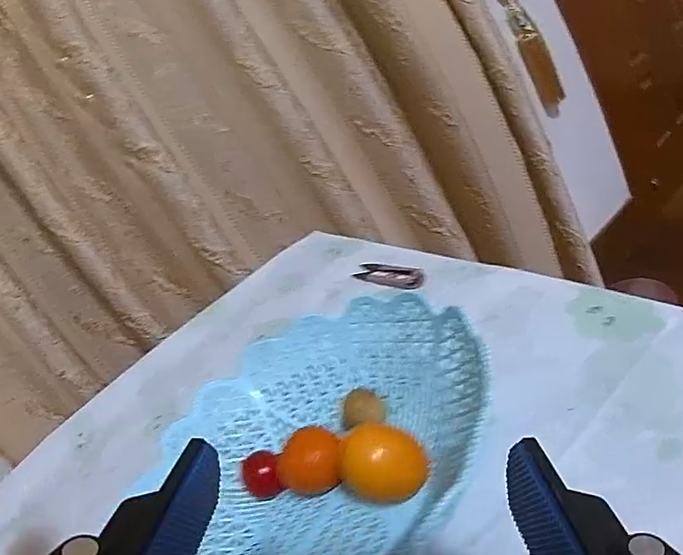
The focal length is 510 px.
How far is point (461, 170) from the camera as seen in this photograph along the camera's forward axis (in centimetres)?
93.9

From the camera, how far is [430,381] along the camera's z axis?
0.27 meters

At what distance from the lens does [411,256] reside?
46.2 cm

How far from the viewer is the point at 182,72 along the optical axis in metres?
0.79

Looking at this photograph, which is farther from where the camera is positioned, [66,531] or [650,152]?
[650,152]

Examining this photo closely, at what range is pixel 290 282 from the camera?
0.56 meters

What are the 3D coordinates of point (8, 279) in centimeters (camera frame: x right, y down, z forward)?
(-47.9, -0.6, 62.5)

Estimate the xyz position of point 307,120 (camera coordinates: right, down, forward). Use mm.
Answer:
(-57, -263, 830)

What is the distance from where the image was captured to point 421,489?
233 millimetres

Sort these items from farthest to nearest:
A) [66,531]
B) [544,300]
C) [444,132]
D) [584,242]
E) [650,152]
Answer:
1. [650,152]
2. [584,242]
3. [444,132]
4. [66,531]
5. [544,300]

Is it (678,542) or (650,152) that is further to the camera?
(650,152)

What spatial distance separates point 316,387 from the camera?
0.33 metres

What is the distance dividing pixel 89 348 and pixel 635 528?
2.721 ft

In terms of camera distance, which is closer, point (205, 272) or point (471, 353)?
point (471, 353)

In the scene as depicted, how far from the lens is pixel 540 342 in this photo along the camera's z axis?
10.91 inches

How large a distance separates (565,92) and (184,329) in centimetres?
114.4

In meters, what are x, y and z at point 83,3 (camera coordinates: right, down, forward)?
(-0.411, -0.443, 0.658)

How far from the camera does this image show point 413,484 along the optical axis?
0.751ft

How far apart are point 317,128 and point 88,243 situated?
416 millimetres

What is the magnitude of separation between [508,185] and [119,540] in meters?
0.98

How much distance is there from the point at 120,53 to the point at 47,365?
0.51 m

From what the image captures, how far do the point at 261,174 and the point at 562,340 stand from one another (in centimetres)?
70.0

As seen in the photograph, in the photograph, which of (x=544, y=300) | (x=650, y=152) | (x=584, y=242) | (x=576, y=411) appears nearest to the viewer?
(x=576, y=411)
